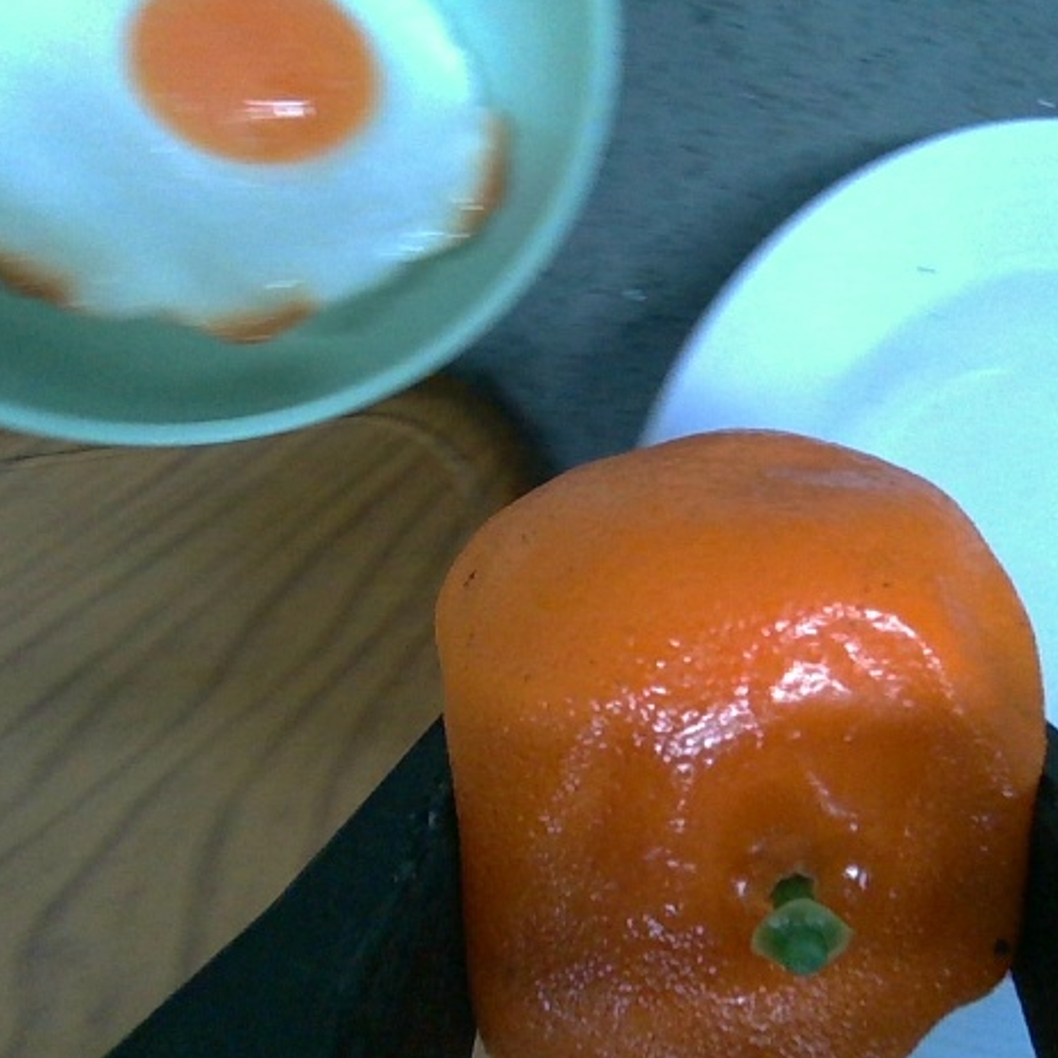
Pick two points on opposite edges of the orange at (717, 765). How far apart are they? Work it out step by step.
True size ≈ 5.2 cm
Edges: (456, 791), (1042, 733)
Size in the image = sqrt((1042 - 456)^2 + (791 - 733)^2) = 589 px
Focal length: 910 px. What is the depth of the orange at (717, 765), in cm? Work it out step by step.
Distance from the camera = focal length * true size / size in the image = 910 * 5.2 / 589 = 8.0 cm
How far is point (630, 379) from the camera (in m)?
0.200
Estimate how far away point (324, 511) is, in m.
0.171
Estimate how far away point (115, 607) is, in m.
0.160
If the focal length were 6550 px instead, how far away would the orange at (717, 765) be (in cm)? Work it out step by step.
Distance from the camera = focal length * true size / size in the image = 6550 * 5.2 / 589 = 57.8 cm
